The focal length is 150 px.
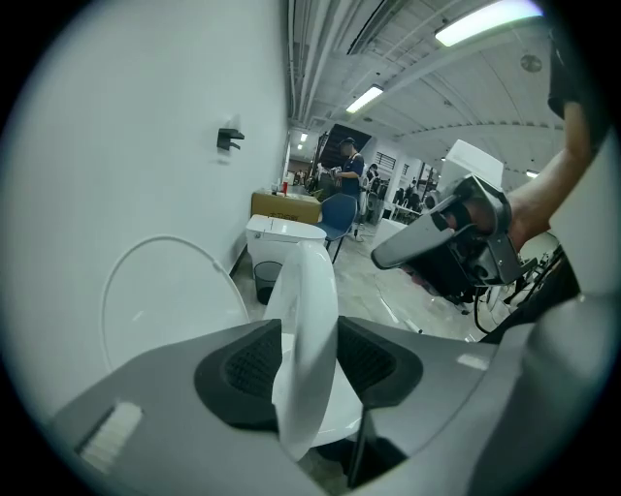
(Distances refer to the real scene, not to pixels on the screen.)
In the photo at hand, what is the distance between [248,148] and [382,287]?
194.6 centimetres

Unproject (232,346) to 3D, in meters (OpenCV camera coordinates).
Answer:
(-0.039, 0.049, 0.058)

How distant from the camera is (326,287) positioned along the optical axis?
10.5 cm

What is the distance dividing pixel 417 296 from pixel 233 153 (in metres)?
2.25

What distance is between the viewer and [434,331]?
101.6 cm

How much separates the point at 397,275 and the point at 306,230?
146.2 centimetres

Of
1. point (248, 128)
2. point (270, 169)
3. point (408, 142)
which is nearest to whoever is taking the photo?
point (248, 128)

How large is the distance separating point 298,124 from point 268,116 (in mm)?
3044

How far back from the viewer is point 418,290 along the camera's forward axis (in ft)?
5.25

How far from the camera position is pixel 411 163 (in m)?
3.95

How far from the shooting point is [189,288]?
0.641ft

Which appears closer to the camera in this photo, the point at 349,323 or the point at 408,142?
the point at 349,323

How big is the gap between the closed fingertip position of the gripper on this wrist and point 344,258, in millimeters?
1931

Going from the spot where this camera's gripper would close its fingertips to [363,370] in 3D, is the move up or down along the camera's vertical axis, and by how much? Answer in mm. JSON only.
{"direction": "down", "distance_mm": 18}

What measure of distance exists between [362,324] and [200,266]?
0.923 feet

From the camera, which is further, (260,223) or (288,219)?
(288,219)

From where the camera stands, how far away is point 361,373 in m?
0.07

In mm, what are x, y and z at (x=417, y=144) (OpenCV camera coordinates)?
(3161, -3040, 3270)

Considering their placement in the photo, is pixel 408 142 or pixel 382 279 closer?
pixel 382 279

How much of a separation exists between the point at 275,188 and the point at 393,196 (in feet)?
12.90

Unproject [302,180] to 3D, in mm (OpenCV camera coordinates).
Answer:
(-321, -2311, 4865)

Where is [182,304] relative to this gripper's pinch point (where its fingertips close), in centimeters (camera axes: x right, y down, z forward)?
(-20.3, 3.5, 6.2)

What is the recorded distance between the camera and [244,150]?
0.99 metres

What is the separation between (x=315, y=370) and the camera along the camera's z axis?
0.08 m

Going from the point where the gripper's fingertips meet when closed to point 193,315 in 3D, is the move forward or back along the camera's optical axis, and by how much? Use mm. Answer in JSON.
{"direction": "forward", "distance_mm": 82}

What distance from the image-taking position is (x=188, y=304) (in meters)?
0.19

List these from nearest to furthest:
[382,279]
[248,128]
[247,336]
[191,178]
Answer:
[247,336]
[191,178]
[248,128]
[382,279]
